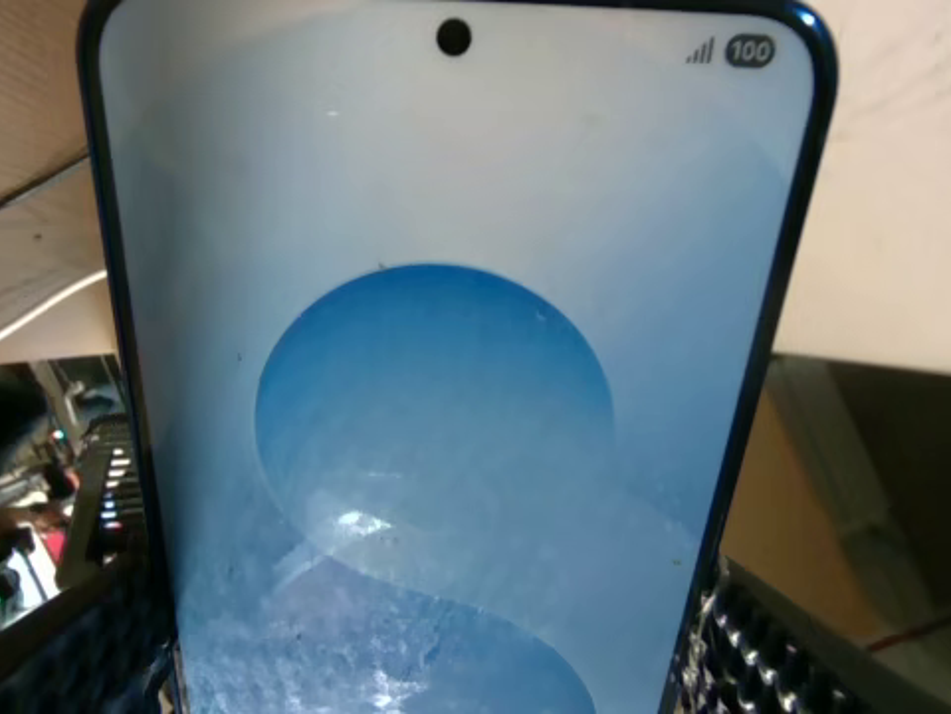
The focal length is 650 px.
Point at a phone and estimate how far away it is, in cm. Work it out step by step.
Location: (452, 201)
Edges: (122, 355), (766, 358)
Size in the image = sqrt((766 - 122)**2 + (358 - 355)**2) = 644 px
True size ~ 7.5 cm
Depth = focal length * true size / size in the image = 650 * 7.5 / 644 = 7.6 cm
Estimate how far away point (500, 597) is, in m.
0.087
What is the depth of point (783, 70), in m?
0.063
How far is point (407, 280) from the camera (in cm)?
7.2
